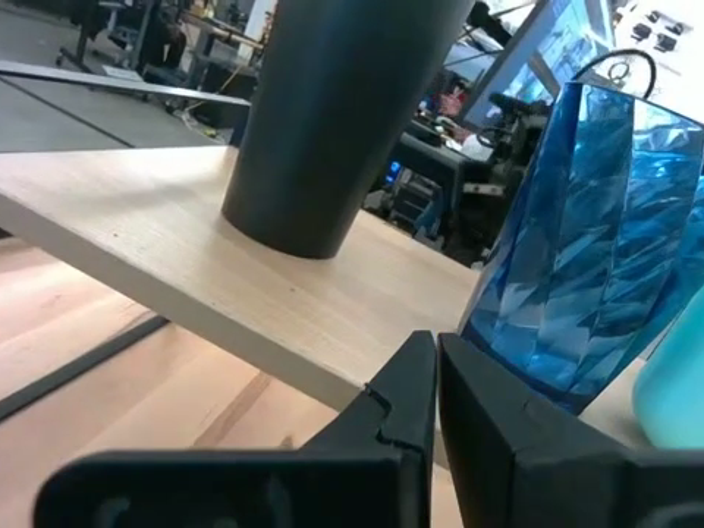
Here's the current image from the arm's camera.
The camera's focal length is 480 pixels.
Camera-to-surface at x=192, y=72 range (cm)?

about 324.2 centimetres

How far off is the blue cup at x=609, y=251 from the surface at x=659, y=440 (cm)?

about 9.4 centimetres

Please give distance of the surface at x=578, y=431 from the surface at x=192, y=72. In cm, please.

about 359.8 centimetres

What's the z-distance of the blue cup at x=609, y=251 from the camera (cm)?

about 16.1 centimetres

I need to know which is nearer the camera, the surface at x=583, y=226 or the surface at x=659, y=440.

the surface at x=583, y=226

The surface at x=656, y=269 is how far from the surface at x=194, y=33 (cm)?

about 361.5 centimetres

Which one is less deep in the scene, the surface at x=578, y=431 or the surface at x=194, y=33?

the surface at x=578, y=431

Need depth of the surface at x=656, y=269 from the camera. In cm, please.

about 15.8 centimetres

